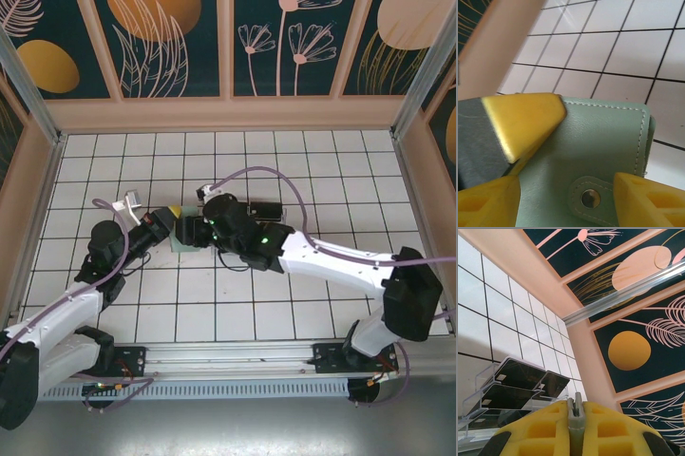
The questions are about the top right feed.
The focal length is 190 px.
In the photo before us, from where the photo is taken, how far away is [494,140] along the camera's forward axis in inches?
3.31

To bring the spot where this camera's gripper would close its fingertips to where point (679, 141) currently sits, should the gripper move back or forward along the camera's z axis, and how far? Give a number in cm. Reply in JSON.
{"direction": "forward", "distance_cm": 16.9}

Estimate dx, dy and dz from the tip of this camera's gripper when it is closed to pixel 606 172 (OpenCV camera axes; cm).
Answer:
(2.0, -0.6, 0.0)

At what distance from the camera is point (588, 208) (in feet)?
0.31

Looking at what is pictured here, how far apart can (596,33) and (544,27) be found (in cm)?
19.0

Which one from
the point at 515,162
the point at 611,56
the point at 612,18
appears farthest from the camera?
the point at 612,18

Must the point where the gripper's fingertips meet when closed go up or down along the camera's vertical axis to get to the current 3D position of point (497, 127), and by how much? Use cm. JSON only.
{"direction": "up", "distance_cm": 2.9}

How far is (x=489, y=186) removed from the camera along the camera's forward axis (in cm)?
7.5

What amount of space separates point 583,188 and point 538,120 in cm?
4.1

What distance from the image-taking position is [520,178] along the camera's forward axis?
0.346 feet

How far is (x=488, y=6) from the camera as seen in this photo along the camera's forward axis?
0.53m

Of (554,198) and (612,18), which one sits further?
(612,18)

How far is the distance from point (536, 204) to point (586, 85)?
30.1 cm

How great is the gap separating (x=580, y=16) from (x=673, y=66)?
28.0 cm

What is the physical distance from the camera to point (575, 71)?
1.344 feet

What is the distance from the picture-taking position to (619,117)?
9.2 cm

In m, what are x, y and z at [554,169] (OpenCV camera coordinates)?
(-0.009, 0.030, 0.100)

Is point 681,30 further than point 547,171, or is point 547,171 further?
point 681,30

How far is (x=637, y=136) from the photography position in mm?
90

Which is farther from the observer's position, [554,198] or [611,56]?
[611,56]

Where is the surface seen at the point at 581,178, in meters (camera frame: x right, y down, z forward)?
(0.005, 0.033, 0.096)

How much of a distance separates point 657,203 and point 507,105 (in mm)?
75

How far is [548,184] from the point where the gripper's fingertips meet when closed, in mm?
13

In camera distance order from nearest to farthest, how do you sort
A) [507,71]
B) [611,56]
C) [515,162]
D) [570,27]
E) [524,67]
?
[515,162], [611,56], [570,27], [524,67], [507,71]

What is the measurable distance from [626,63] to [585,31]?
0.15 meters

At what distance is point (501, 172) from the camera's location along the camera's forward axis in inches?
3.31

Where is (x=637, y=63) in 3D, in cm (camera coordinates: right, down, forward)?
(11.7, -9.1, 34.2)
